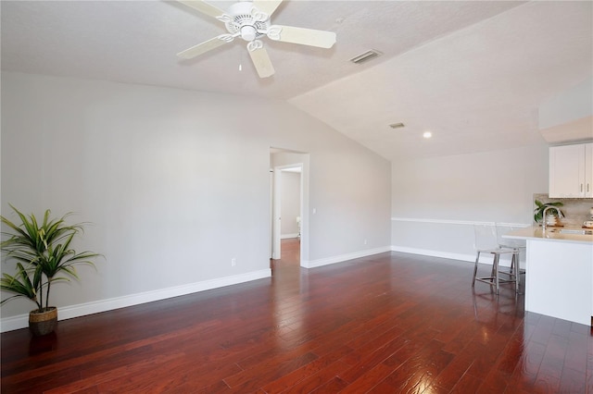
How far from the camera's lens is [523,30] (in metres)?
2.89

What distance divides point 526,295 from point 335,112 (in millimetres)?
4054

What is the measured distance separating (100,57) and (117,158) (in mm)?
1196

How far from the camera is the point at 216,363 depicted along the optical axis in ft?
7.97

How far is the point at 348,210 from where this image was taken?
6.43 metres

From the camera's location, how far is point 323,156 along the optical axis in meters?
5.92

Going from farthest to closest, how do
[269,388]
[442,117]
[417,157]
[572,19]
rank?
[417,157] > [442,117] > [572,19] > [269,388]

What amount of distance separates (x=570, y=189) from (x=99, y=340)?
7.00 meters

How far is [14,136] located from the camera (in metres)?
2.98

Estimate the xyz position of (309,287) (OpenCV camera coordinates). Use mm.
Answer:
(198, 1434, 4496)

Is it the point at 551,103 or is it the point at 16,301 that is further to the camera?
the point at 551,103

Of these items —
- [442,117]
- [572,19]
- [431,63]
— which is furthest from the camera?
[442,117]

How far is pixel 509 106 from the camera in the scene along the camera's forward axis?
4363mm

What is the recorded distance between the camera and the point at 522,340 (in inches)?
111

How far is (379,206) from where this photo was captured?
731 centimetres

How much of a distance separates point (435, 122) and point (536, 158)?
2.22 metres

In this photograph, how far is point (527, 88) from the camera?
12.6 ft

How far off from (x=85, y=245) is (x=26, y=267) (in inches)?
21.5

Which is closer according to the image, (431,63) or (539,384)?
(539,384)

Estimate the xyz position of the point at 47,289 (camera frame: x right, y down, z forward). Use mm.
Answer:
(-2669, 999, 3039)

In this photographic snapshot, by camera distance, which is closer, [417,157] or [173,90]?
[173,90]

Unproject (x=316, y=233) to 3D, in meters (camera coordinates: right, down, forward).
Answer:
(0.41, 0.75, 5.80)

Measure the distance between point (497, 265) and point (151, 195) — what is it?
5.20 m
